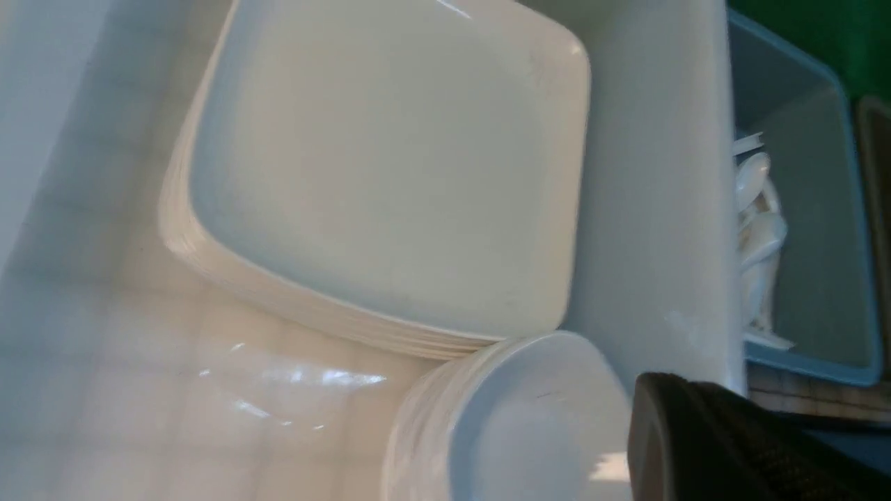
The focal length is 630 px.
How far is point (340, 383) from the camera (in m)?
0.391
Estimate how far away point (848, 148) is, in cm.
58.4
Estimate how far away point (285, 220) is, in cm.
35.2
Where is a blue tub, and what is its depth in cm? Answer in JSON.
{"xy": [821, 243], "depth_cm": 57.6}
